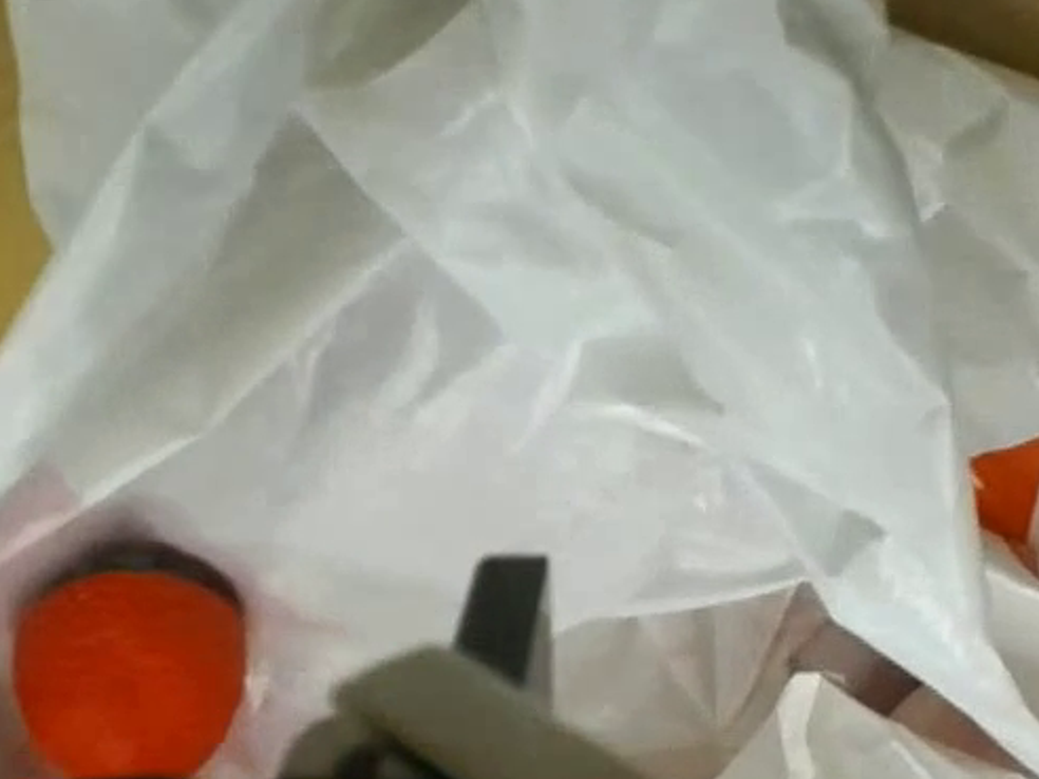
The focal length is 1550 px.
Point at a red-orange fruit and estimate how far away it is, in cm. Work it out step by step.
Pixel: (129, 678)
Edges: (11, 659), (246, 659)
Apparent size = 246 - 11 = 235 px
Physical size ≈ 4.4 cm
Distance from the camera = focal length · physical size / apparent size = 1550 · 4.4 / 235 = 29.0 cm
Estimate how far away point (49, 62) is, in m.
0.237
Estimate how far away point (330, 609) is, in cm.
32.8
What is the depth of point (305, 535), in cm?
31.8
